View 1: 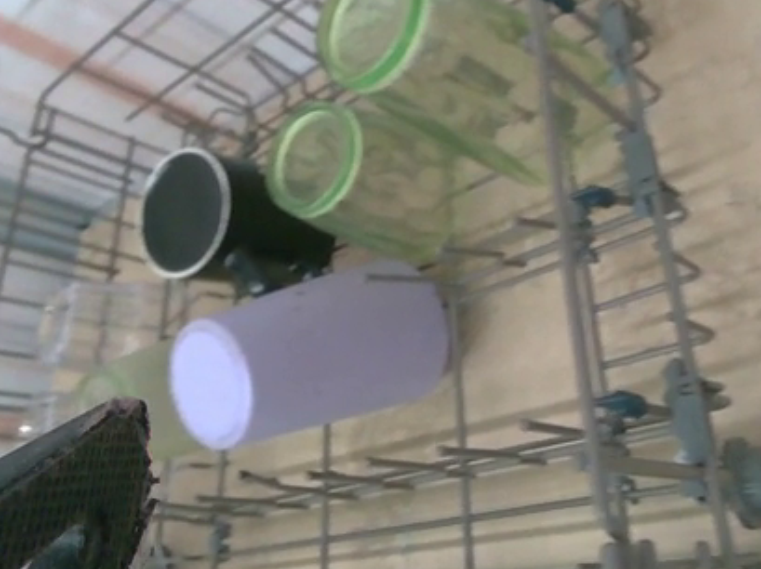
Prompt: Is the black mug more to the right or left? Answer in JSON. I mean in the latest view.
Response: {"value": "left"}

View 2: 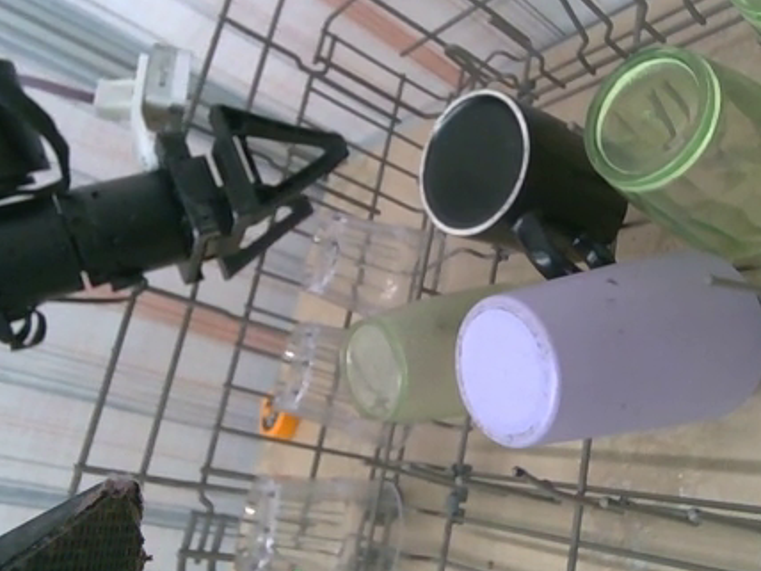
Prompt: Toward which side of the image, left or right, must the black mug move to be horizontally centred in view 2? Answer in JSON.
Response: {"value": "left"}

